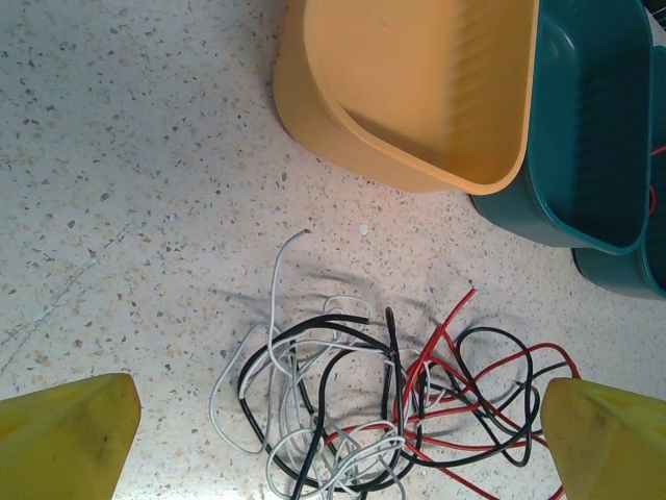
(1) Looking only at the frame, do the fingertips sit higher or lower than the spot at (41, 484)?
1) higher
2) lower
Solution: 1)
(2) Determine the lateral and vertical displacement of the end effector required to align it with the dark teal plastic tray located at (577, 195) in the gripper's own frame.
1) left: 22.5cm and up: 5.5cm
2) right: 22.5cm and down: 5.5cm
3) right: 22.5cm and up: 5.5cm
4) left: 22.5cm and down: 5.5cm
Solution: 2)
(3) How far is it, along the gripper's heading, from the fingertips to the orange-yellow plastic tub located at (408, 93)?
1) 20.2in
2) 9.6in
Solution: 2)
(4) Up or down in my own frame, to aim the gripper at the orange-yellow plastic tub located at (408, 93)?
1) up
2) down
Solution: 1)
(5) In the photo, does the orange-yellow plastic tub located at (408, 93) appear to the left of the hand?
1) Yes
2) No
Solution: 2)
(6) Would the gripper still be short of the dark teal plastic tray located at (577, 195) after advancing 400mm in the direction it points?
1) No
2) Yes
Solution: 1)
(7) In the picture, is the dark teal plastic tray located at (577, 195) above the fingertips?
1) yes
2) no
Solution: 1)
